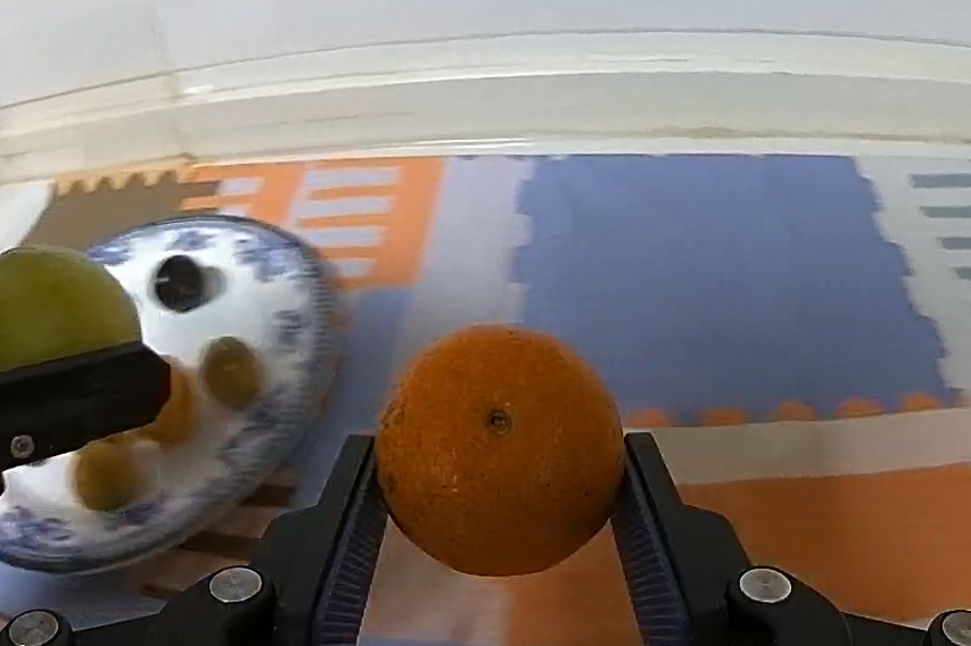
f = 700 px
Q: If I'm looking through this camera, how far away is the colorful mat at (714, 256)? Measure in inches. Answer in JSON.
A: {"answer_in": 12.5}
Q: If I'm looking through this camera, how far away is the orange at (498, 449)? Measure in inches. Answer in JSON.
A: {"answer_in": 3.7}
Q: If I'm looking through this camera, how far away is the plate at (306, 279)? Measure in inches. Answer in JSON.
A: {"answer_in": 12.5}
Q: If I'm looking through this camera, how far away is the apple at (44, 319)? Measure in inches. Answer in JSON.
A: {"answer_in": 5.4}
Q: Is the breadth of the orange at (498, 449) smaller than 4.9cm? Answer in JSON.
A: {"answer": true}
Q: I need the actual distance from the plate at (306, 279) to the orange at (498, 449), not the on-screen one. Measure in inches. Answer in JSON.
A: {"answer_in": 9.4}
